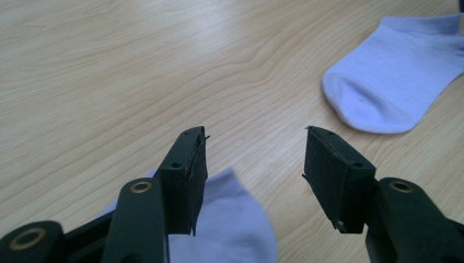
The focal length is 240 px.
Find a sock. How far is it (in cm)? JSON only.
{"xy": [384, 84], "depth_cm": 20.6}
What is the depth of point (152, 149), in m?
0.171
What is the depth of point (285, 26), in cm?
24.5
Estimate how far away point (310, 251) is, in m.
0.142
